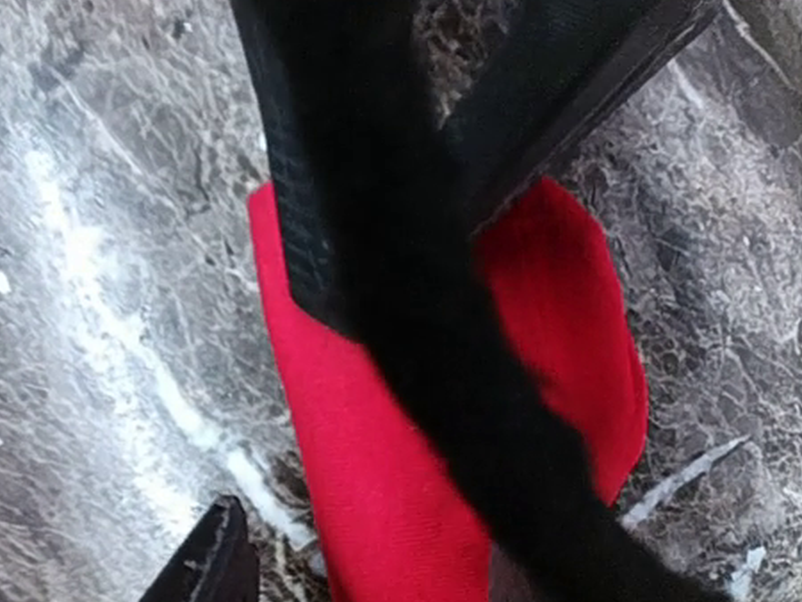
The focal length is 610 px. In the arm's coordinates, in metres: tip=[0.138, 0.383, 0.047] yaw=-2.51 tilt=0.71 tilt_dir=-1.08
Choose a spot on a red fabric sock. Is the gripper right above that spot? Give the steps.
Red fabric sock: at (407, 551)
Spot straight below the gripper: (366, 514)
Error right in the image ≈ 0.006 m
Error up in the image ≈ -0.007 m
Image right, in the arm's axes = (cos(yaw), sin(yaw)) = (cos(-2.51), sin(-2.51)) = (-0.807, -0.590)
Image up, in the arm's axes = (-sin(yaw), cos(yaw)) = (0.590, -0.807)
Move = error right × image right + error up × image up = 0.006 × (-0.807, -0.590) + (-0.007) × (0.590, -0.807) = (-0.009, 0.002) m
Goal = tip + move = (0.138, 0.383) + (-0.009, 0.002) = (0.129, 0.385) m
Distance to move = √((-0.009)² + 0.002²) = 0.009 m
Lined up (within 0.02 m)? 0.009 < 0.02, so yes
